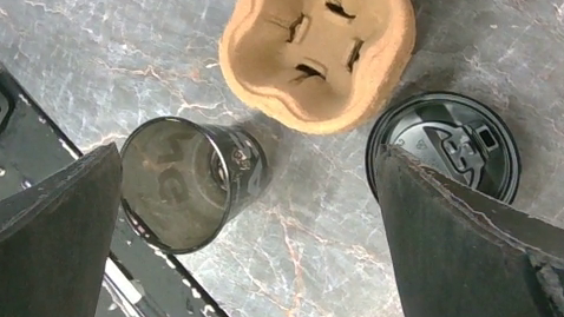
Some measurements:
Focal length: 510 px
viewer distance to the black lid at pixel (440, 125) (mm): 326
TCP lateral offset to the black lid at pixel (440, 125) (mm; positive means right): 122
